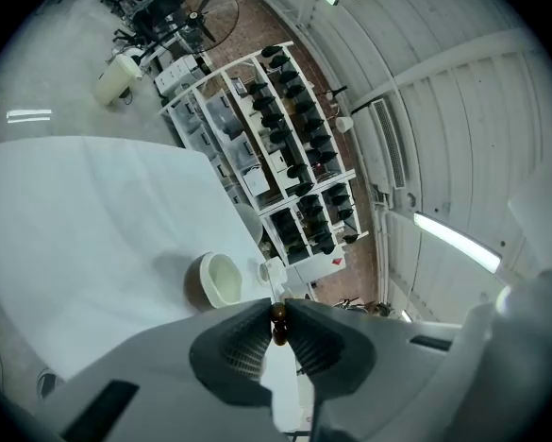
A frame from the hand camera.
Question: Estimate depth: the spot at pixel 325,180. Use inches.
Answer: approx. 72.8 in

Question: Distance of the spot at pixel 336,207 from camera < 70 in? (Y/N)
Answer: N

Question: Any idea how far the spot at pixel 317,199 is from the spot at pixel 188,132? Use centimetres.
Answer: approx. 205.1 cm

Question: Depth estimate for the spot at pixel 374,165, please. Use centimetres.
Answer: approx. 207.6 cm

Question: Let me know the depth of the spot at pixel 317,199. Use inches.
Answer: approx. 75.8 in

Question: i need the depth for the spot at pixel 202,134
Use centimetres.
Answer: approx. 160.6 cm

